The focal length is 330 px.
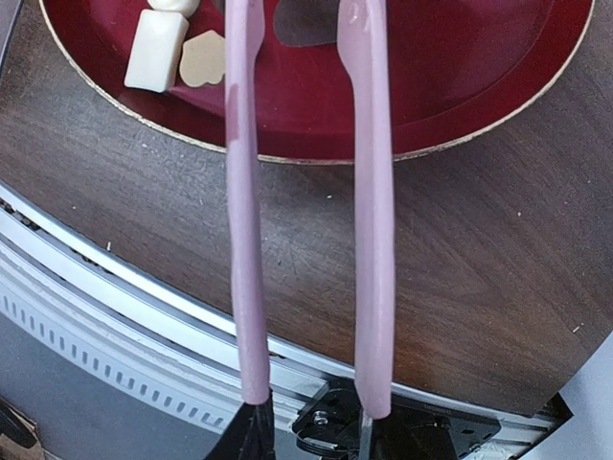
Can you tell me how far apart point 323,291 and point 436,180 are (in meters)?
0.09

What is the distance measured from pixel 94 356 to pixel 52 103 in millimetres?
187

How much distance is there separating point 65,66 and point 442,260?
0.805 ft

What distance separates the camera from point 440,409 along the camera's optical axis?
0.753 feet

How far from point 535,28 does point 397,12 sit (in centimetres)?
8.1

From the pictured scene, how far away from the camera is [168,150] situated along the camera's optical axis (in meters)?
0.15

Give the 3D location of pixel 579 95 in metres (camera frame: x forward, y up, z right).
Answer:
(0.138, 0.080, 0.163)

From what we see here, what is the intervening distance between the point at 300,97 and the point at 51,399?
14.67 inches

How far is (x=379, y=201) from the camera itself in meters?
0.06

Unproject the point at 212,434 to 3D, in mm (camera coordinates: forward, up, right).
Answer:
(237, -182, -87)

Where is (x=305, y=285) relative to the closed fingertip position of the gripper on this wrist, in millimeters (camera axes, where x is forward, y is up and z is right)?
(90, 22, -5)

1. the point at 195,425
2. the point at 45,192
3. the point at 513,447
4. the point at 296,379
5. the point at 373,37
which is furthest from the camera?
the point at 513,447

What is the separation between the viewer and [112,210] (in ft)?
0.54

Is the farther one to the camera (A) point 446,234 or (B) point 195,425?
(B) point 195,425

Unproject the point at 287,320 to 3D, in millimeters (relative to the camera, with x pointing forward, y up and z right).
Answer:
(192, -57, -14)

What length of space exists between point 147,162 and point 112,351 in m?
0.15

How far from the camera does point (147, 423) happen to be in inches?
9.19

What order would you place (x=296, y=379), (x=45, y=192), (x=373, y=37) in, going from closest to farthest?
(x=373, y=37), (x=45, y=192), (x=296, y=379)

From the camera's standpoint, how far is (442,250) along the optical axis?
0.17m

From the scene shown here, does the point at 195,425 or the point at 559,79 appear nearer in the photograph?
the point at 559,79

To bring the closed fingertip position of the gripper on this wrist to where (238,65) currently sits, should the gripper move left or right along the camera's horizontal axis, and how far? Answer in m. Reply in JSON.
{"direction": "left", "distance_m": 0.017}

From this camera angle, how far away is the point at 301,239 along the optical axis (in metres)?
0.17

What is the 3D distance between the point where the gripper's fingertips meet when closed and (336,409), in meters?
0.15

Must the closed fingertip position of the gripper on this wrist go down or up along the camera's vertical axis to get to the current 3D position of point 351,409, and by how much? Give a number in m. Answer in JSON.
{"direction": "down", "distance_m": 0.082}

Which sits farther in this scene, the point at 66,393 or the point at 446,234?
the point at 66,393

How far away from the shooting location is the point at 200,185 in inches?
6.28

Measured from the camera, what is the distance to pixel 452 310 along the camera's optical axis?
0.628 feet
